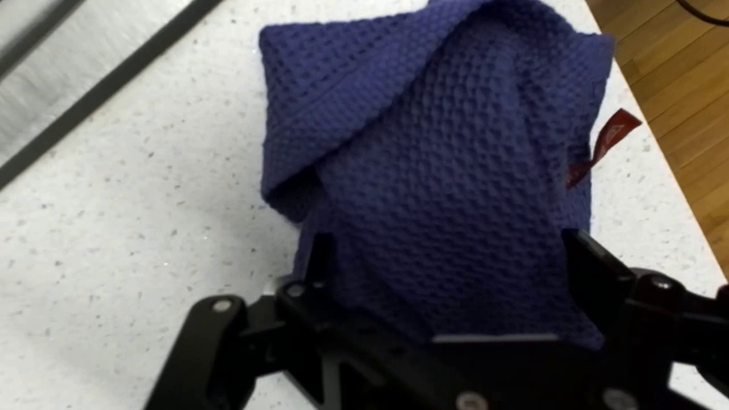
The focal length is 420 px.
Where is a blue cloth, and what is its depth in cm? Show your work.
Location: (434, 101)
Edge pixels: (263, 163), (567, 173)
Apparent size = √((567 − 263)² + (173 − 163)²) = 304 px
True size ≈ 10.6 cm
Distance = focal length × true size / apparent size = 420 × 10.6 / 304 = 14.6 cm
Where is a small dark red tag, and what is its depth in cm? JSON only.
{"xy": [623, 123], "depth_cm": 16.2}
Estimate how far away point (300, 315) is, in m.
0.103
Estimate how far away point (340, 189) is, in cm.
14.4
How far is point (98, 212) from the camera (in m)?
0.183
